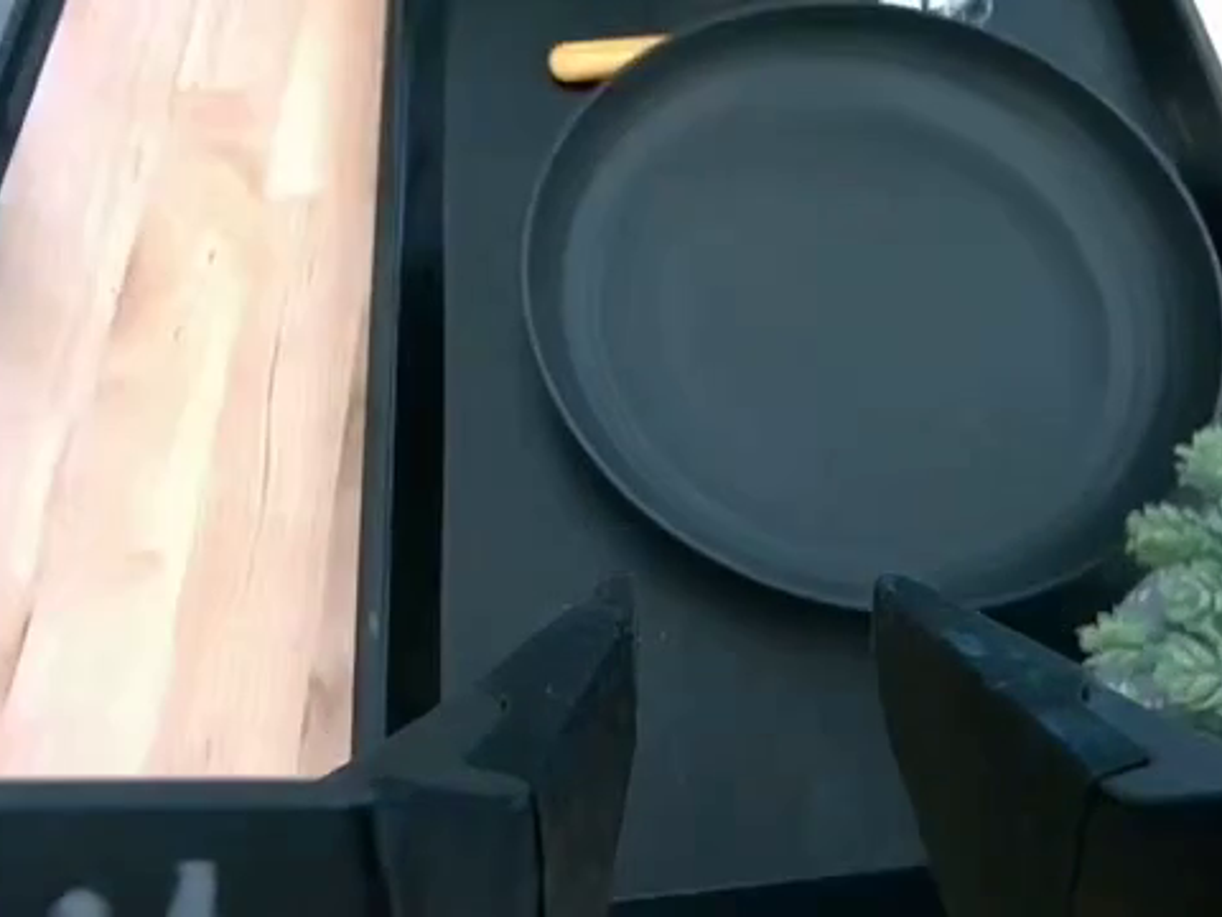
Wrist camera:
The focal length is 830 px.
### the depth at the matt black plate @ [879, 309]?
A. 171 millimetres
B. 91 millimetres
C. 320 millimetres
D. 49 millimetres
C

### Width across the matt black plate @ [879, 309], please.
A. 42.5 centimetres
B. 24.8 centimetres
B

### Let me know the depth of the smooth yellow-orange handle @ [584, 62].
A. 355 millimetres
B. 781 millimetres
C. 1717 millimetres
A

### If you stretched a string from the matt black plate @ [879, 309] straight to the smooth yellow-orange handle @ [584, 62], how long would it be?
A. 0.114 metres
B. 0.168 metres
B

